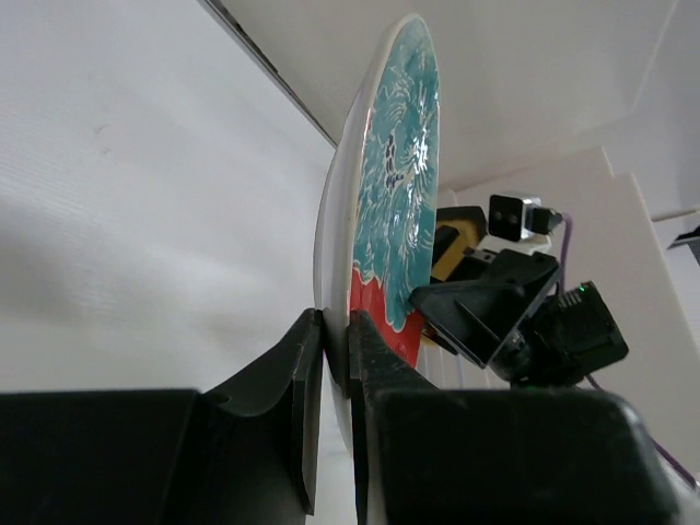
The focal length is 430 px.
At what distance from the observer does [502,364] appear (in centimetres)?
38.3

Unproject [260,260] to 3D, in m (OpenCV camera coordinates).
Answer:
(-0.100, -0.009, 0.463)

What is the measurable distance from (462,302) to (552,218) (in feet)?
0.47

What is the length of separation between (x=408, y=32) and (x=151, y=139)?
254 millimetres

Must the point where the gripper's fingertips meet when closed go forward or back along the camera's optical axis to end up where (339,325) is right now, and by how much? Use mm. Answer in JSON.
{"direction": "back", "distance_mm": 18}

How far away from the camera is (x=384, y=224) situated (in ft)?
0.69

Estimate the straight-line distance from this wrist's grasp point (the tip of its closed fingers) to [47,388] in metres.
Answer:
0.20

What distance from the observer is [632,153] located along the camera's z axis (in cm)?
106.9

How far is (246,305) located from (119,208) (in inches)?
6.11

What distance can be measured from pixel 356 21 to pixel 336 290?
545 mm

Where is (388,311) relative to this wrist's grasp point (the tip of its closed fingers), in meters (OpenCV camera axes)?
(0.025, 0.007, 0.086)

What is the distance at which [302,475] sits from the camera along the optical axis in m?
0.07

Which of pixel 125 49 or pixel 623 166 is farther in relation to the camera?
pixel 623 166

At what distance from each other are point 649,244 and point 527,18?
1.685ft

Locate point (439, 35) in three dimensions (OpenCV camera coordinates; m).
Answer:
(0.123, -0.332, 0.605)

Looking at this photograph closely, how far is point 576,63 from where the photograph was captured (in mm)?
705

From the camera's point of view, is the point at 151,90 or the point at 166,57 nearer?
the point at 151,90

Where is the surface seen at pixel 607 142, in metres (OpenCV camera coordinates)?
(0.599, -0.297, 0.998)

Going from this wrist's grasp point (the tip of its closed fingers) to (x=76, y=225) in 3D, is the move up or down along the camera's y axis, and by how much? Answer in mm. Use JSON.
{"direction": "up", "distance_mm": 44}

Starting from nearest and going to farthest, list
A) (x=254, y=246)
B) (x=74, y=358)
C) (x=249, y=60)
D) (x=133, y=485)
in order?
1. (x=133, y=485)
2. (x=74, y=358)
3. (x=254, y=246)
4. (x=249, y=60)

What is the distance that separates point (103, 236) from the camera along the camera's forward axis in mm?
290

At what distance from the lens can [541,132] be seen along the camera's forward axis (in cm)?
88.2

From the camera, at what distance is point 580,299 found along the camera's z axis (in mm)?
361

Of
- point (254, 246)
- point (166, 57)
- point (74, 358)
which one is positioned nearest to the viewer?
point (74, 358)

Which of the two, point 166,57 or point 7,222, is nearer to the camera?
point 7,222

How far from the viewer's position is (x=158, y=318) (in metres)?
0.32

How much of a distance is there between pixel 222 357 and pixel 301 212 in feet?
0.84
